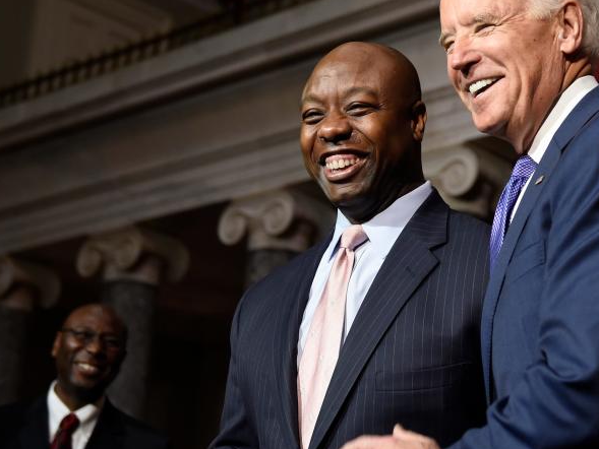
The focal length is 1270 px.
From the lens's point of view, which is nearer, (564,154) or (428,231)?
(564,154)

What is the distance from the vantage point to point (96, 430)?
16.0 feet

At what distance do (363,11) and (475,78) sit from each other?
662 cm

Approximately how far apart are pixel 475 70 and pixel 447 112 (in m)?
6.12

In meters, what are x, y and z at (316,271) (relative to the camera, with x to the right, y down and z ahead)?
(0.04, 0.11, 2.83)

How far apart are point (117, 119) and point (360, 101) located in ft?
27.0

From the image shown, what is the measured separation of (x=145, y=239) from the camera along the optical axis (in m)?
10.7

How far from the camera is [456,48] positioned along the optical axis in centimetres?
229

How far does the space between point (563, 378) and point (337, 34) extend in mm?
7357

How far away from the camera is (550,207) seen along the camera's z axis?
201 centimetres

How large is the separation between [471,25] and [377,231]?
620 mm

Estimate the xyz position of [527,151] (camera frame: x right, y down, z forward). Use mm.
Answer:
(406, -130, 2259)

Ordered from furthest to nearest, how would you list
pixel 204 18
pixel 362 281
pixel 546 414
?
pixel 204 18 > pixel 362 281 > pixel 546 414

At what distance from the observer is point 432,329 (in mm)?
2511

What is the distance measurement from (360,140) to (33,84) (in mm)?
9291

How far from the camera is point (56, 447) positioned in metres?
4.87

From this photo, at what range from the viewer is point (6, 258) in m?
11.8

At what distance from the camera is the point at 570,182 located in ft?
6.45

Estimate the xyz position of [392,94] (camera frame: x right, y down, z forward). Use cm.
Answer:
(20, -28, 276)

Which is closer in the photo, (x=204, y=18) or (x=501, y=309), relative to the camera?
(x=501, y=309)

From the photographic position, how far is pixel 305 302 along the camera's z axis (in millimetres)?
2765

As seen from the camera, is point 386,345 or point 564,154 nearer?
point 564,154

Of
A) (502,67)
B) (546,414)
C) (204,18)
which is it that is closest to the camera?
(546,414)
